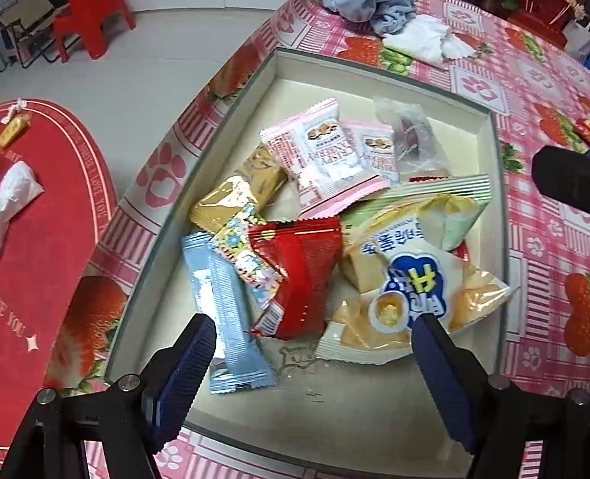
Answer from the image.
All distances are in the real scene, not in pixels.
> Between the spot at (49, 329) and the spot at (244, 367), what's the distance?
Approximately 11.9 inches.
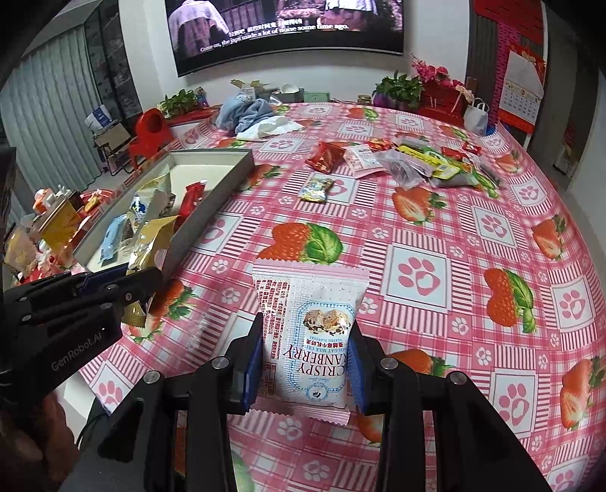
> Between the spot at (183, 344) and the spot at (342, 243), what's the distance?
Approximately 7.7 inches.
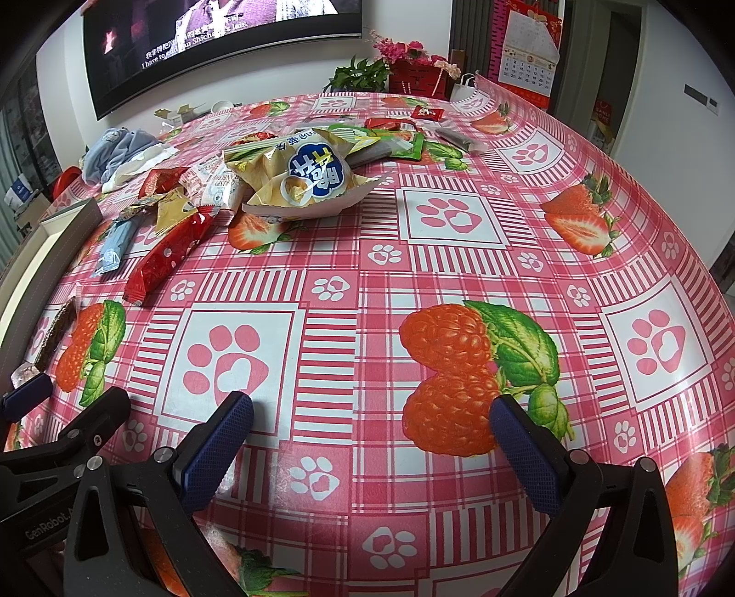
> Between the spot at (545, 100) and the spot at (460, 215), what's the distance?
Approximately 69.5 inches.
